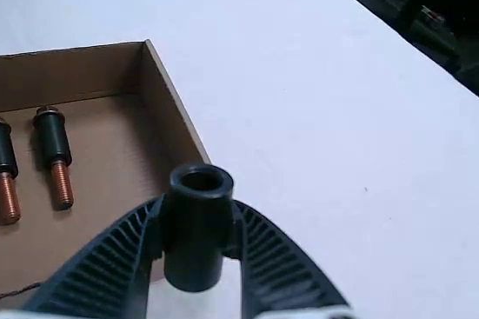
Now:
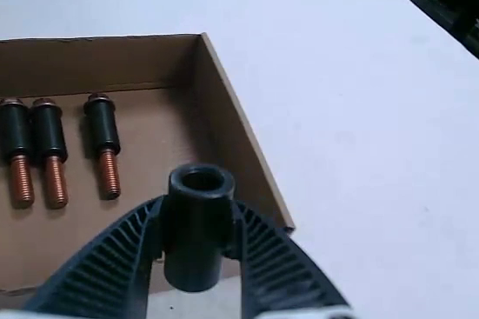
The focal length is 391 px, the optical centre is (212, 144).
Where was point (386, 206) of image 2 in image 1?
[331, 193]
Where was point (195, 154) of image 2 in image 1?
[146, 158]
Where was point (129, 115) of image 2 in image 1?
[79, 125]
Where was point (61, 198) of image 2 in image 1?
[13, 213]
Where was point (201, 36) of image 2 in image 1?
[145, 43]
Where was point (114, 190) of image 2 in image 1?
[67, 200]
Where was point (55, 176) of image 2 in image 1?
[6, 192]
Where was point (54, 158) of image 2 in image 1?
[4, 174]
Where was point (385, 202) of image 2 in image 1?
[330, 189]
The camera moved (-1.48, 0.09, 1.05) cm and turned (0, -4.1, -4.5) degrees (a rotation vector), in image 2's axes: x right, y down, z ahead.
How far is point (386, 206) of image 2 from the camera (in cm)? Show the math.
Match in image 1: (331, 193)
Lens distortion: small
With the camera's turn undone = (331, 193) rotated by (0, 4.1, 4.5) degrees = (358, 205)
Disparity in x = 358 - 386 = -28 px
Pixels from centre = 358 - 212 = 146 px
Depth = (focal length * move right - pixels from centre * move ahead) / disparity = (391 * (-1.48) - 146 * 1.05) / (-28) = (-578.68 - 153.3) / (-28) = -731.98 / (-28) = 26.1 cm
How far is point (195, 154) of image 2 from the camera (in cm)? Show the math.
Match in image 1: (146, 158)
Lens distortion: small
With the camera's turn undone = (146, 158) rotated by (0, 4.1, 4.5) degrees = (174, 154)
Disparity in x = 174 - 195 = -21 px
Pixels from centre = 174 - 212 = -38 px
Depth = (focal length * move right - pixels from centre * move ahead) / disparity = (391 * (-1.48) - (-38) * 1.05) / (-21) = (-578.68 - (-39.9)) / (-21) = -538.78 / (-21) = 25.7 cm
